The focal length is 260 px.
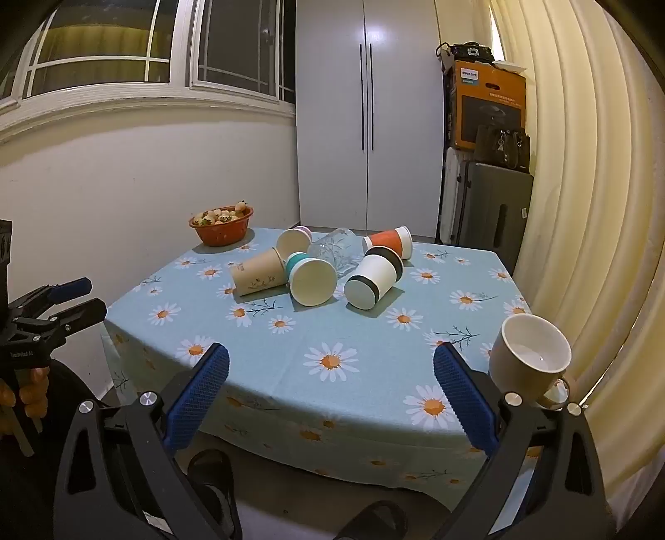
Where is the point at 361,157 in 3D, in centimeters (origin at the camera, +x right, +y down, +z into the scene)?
(21.7, -79.5, 157.7)

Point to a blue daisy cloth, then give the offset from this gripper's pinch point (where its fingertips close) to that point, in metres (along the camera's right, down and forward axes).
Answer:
[333,332], offset (0.004, 0.042, 0.217)

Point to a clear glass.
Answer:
(335,249)

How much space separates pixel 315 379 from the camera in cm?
27.3

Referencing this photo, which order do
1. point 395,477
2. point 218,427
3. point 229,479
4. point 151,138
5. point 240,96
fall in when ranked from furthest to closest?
point 240,96 → point 151,138 → point 229,479 → point 218,427 → point 395,477

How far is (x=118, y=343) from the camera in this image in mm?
358

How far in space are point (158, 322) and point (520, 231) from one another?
1449 millimetres

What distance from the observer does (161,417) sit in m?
0.06

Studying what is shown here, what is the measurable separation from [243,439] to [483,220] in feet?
4.21

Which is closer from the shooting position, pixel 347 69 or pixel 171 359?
pixel 171 359

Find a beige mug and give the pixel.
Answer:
(528,356)

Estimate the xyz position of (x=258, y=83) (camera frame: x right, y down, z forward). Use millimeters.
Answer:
(-424, -1154, 1162)

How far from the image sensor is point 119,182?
551 millimetres

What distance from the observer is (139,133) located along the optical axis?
0.57 meters

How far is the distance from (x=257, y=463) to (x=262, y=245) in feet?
1.88

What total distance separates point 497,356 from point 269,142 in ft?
5.11

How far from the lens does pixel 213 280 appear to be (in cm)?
47.8

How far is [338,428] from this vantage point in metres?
0.24

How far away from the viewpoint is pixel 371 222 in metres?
1.78

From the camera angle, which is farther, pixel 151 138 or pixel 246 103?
pixel 246 103
